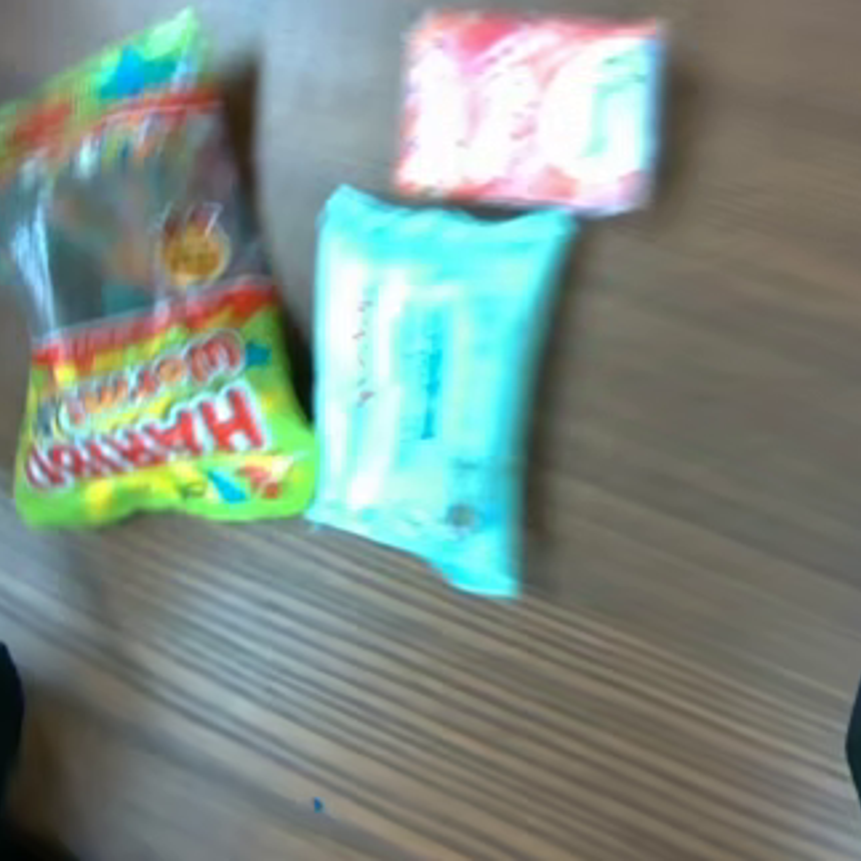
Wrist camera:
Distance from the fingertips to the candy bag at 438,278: 19.6 cm.
